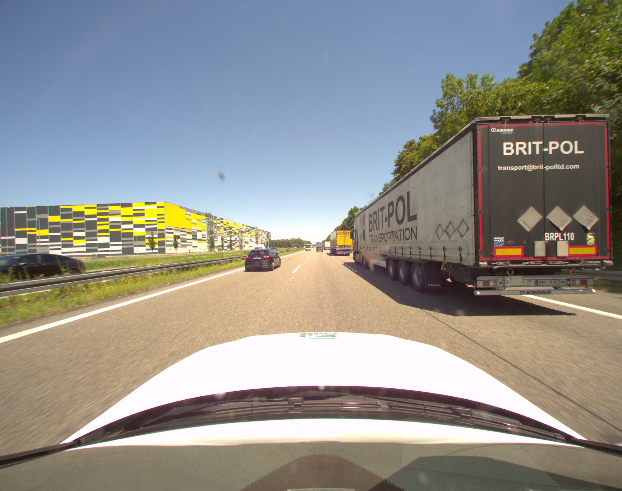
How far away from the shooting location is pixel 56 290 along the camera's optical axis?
27.7 ft

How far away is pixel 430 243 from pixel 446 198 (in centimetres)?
141

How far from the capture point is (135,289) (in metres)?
8.41

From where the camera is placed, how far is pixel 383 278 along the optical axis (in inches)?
416

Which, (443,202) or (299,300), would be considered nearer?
(443,202)

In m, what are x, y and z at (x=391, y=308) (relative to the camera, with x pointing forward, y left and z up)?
(5.61, -1.85, -1.54)

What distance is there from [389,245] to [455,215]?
491 centimetres

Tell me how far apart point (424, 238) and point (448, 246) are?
127 centimetres

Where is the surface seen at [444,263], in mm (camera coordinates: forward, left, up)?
(5872, -3257, -494)

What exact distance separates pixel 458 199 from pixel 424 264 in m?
2.69

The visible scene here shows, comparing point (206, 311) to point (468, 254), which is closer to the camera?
point (468, 254)

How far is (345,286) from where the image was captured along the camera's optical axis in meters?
9.02

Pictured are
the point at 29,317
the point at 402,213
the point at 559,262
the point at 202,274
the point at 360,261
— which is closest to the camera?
the point at 559,262

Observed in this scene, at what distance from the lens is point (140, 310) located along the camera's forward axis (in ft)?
18.7

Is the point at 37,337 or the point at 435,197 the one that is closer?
the point at 37,337

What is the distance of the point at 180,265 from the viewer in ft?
44.3

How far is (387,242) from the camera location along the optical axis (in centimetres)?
1043

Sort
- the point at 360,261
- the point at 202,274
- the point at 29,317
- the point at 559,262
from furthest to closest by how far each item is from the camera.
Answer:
1. the point at 360,261
2. the point at 202,274
3. the point at 29,317
4. the point at 559,262

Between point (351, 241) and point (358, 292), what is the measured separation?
90.6ft

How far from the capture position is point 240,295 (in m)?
7.51

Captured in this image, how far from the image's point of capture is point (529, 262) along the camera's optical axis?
350 centimetres

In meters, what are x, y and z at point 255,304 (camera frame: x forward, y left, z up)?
(6.15, 1.57, -1.59)

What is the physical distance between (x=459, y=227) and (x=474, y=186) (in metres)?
0.90
